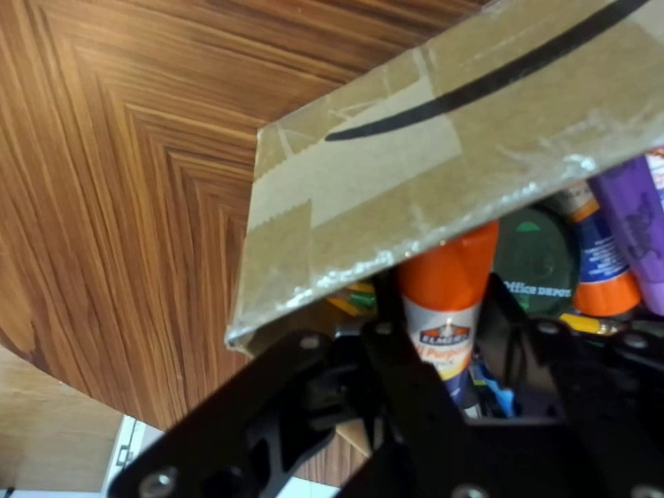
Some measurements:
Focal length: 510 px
Question: If you stretched a string from the orange glue stick at (445, 328) straight to the purple marker at (642, 234), how long would it be? Use mm.
Answer: About 76 millimeters.

Question: Which is nearer to us in this shot, the orange glue stick at (445, 328) or point (521, 373)?
Answer: Point (521, 373).

Question: Point (37, 413) is it farther from camera than the purple marker at (642, 234)? Write 1 for yes and 0 for no.
Answer: 1

Question: Find the depth of point (440, 452). Use mm.
Answer: About 77 millimeters.

Question: Estimate the true distance between point (653, 260) and point (37, 413). Use mm.
Answer: About 2197 millimeters.

Question: Less than 400 millimeters between the lens and point (653, 260)? Write 1 for yes and 0 for no.
Answer: 1

Question: Point (530, 105) or point (576, 304), farther from camera?
Answer: Point (576, 304).

